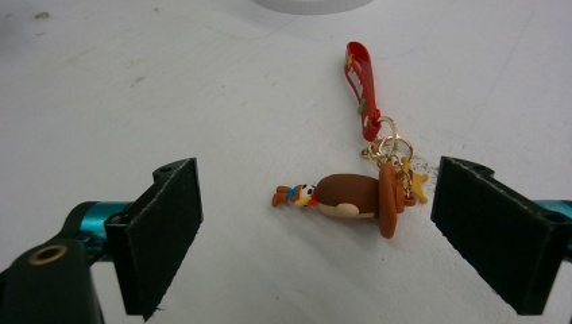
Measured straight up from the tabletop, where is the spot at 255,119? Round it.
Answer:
roughly 0 inches
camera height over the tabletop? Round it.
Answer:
roughly 6 inches
